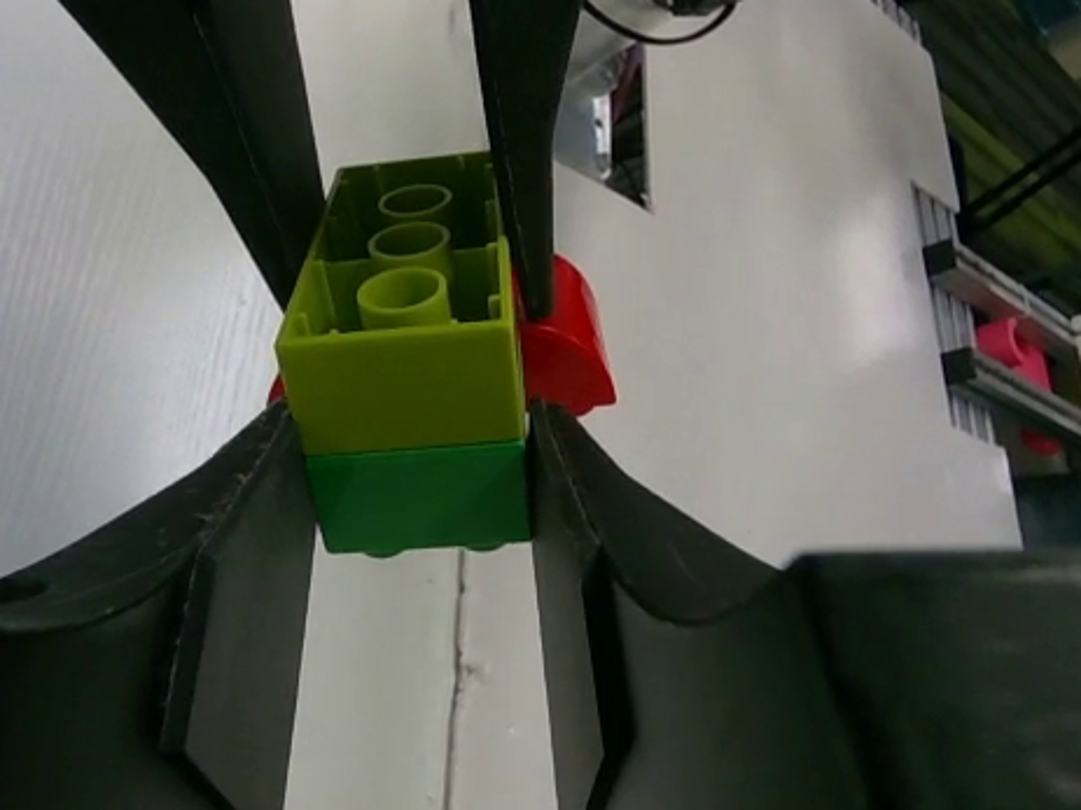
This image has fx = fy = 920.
**Would you mind estimating how wide the green lego at [395, 348] is? (in centimeters) Write numbers in words.**
Three centimetres

**How long would a straight line from the green brick at [386, 505] to the green lego at [395, 348] be? (in centimeters) Write numbers in words.**
Three centimetres

**The green lego at [395, 348] is how far from the camera? (in centimeters) Write numbers in words.**
Twelve centimetres

